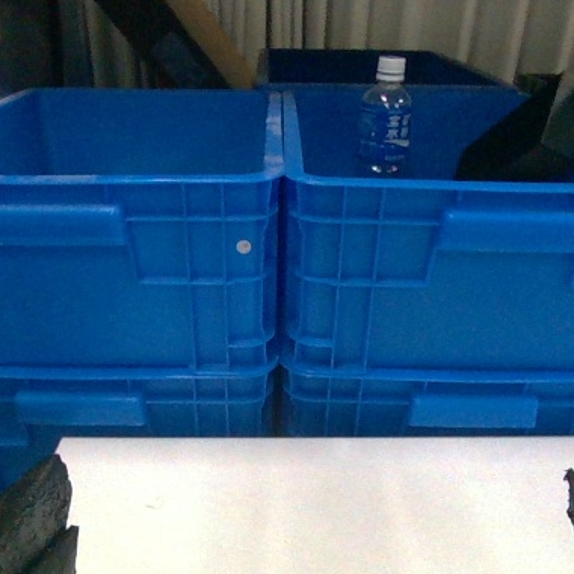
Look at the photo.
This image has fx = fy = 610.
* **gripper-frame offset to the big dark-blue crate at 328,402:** 3.9 cm right, 22.9 cm down, 33.1 cm forward.
